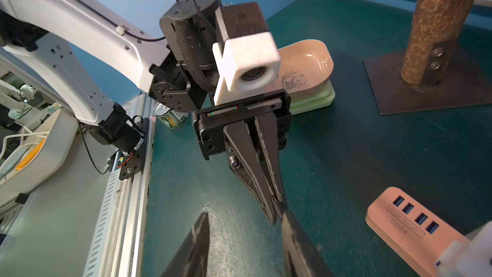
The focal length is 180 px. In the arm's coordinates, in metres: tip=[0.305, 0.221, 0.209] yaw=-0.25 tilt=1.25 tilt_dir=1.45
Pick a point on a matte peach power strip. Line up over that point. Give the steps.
Matte peach power strip: at (418, 235)
Going straight down, the gripper lands at: (300, 275)
Error right in the picture ≈ 0.128 m
Error up in the picture ≈ 0.023 m
Picture right, in the arm's axes = (cos(yaw), sin(yaw)) = (cos(-0.25), sin(-0.25)) = (0.969, -0.247)
Picture up, in the arm's axes = (-sin(yaw), cos(yaw)) = (0.247, 0.969)
Move = error right × picture right + error up × picture up = 0.128 × (0.969, -0.247) + 0.023 × (0.247, 0.969) = (0.130, -0.009) m
Target = tip + move = (0.305, 0.221) + (0.130, -0.009) = (0.435, 0.212) m
Length of the move = √(0.130² + (-0.009)²) = 0.130 m
Lined up already (within 0.02 m)? 0.130 ≥ 0.02, so no
